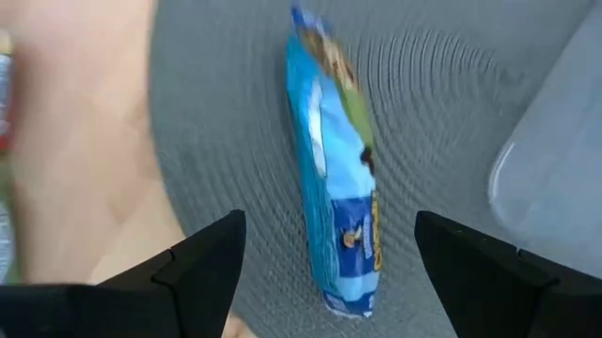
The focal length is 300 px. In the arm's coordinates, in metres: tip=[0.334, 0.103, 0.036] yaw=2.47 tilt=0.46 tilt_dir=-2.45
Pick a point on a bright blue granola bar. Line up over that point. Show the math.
Bright blue granola bar: pixel (338, 169)
Where the gripper would land: (327, 221)
Offset right in the image ≈ 0.004 m
Offset up in the image ≈ 0.020 m
Image right, in the arm's axes = (cos(yaw), sin(yaw)) = (cos(2.47), sin(2.47)) = (-0.783, 0.622)
Image up, in the arm's axes = (-sin(yaw), cos(yaw)) = (-0.622, -0.783)
Move = offset right × image right + offset up × image up = 0.004 × (-0.783, 0.622) + 0.020 × (-0.622, -0.783) = (-0.016, -0.013) m
New position = tip + move = (0.334, 0.103) + (-0.016, -0.013) = (0.318, 0.090) m
Length of the move = √((-0.016)² + (-0.013)²) = 0.021 m
Already lined up (within 0.02 m)? 0.021 ≥ 0.02, so no
